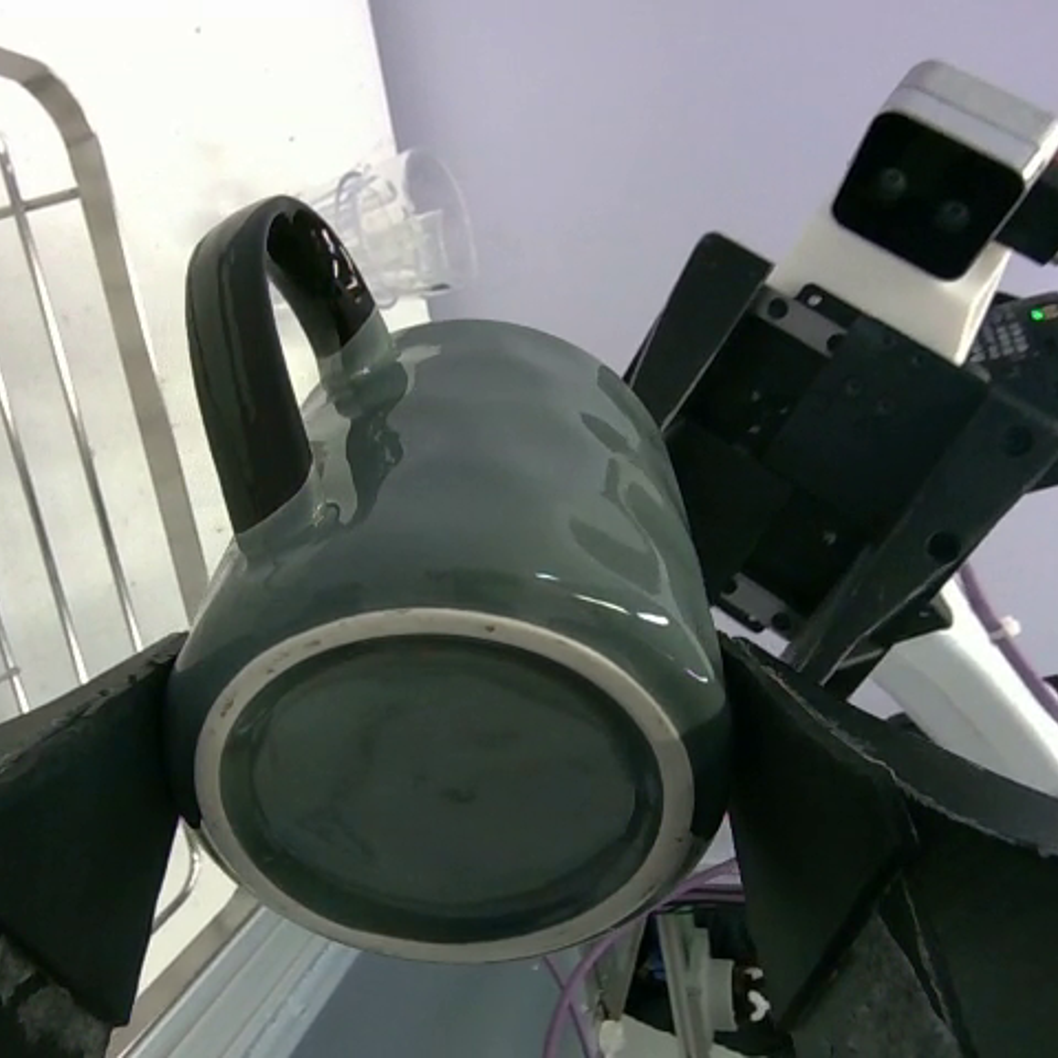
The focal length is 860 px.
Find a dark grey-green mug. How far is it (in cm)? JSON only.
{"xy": [448, 721], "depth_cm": 11.5}
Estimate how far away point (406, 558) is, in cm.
10.8
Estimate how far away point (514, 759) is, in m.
0.118
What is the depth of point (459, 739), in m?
0.117
